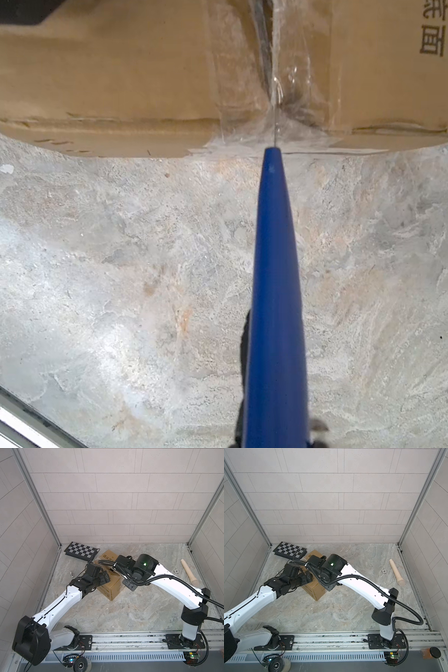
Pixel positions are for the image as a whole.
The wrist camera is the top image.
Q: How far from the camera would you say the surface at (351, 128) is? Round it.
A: roughly 16cm
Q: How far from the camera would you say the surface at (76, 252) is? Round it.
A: roughly 32cm
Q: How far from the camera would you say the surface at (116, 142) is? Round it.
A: roughly 17cm
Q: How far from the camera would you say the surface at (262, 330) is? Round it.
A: roughly 9cm
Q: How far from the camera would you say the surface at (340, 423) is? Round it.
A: roughly 38cm
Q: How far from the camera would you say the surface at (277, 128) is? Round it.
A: roughly 16cm
